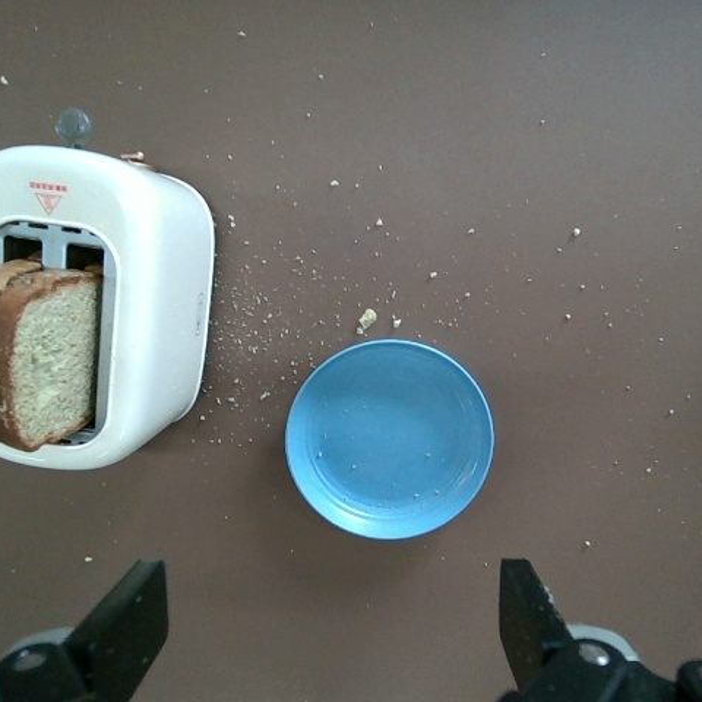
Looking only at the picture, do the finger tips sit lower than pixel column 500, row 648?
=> No.
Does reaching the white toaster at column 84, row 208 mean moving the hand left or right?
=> left
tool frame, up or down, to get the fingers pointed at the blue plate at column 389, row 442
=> down
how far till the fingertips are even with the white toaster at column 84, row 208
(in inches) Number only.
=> 8.5
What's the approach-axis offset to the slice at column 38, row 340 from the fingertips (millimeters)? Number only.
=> 175
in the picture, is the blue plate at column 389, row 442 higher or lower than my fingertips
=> Higher.
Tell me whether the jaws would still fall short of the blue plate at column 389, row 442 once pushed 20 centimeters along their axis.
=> Yes.
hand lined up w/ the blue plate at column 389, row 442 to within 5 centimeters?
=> No.
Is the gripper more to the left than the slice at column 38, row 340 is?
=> No.
